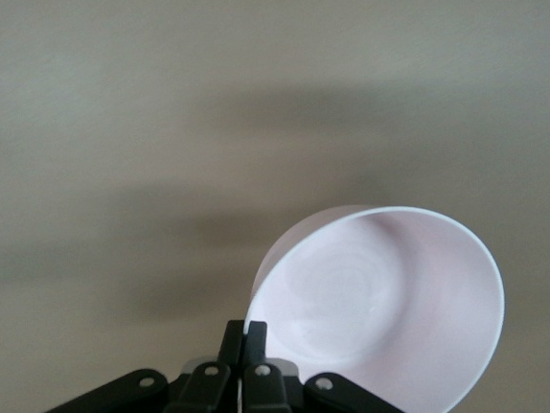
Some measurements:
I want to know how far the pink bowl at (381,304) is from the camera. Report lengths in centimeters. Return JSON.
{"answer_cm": 19}
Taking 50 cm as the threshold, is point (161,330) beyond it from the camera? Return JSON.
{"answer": false}
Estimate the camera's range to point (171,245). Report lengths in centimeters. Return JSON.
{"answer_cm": 30}
